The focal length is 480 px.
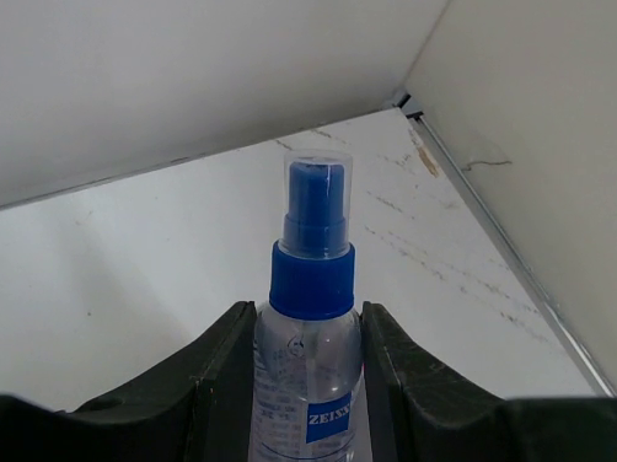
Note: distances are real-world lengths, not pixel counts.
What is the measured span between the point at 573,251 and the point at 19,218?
384 mm

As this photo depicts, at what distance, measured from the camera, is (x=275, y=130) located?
0.41 meters

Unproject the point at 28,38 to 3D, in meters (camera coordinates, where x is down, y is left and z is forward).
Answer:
(-0.091, 0.133, 0.239)

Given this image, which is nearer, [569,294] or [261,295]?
[261,295]

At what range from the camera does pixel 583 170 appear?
344 mm

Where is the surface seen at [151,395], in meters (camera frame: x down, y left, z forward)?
(0.027, 0.025, 0.078)

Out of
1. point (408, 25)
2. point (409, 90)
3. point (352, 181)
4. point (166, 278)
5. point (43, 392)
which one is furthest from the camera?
point (409, 90)

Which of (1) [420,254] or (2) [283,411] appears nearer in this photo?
(2) [283,411]

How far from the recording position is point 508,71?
370mm

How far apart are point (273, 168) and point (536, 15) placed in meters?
0.21

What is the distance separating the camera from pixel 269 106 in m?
0.38

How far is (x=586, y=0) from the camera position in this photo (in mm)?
307

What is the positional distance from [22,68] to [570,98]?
0.34 meters

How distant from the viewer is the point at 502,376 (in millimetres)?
327

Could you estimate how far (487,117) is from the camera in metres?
0.40

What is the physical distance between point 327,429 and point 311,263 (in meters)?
0.05

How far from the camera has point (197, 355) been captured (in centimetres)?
9.8

